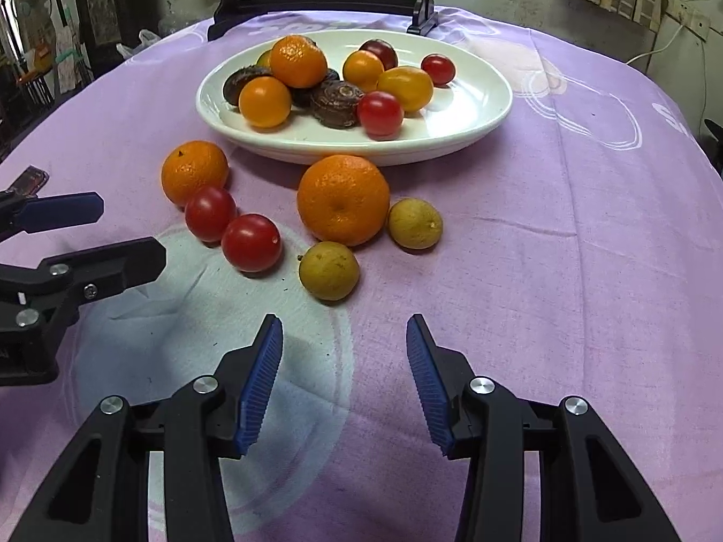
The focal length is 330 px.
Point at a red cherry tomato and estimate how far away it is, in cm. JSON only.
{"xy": [252, 245], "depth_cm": 14.7}
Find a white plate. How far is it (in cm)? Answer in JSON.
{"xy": [466, 110], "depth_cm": 23.9}
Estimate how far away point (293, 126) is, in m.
0.23
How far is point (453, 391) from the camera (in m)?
0.08
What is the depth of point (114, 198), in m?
0.20
